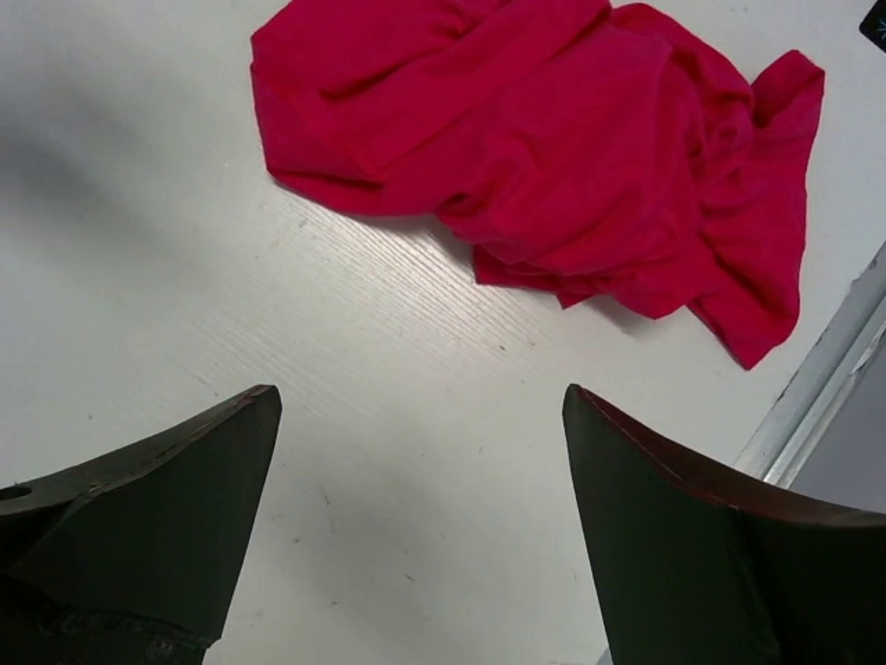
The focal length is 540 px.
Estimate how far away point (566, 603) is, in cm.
39.0
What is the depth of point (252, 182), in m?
0.378
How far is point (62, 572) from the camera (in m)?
0.066
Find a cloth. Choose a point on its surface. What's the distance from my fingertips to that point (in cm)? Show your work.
Where the fingertips would meet: at (420, 401), depth ≈ 14.9 cm
Cloth: at (601, 155), depth ≈ 31.1 cm
Ahead = object depth - fingertip depth = 31.1 - 14.9 = 16.2 cm
Right of the fingertips ≈ 9.7 cm
Down from the fingertips ≈ -12.3 cm
Straight-line distance = √(ahead² + right² + down²) = √(16.2² + 9.7² + (-12.3)²) = 22.5 cm
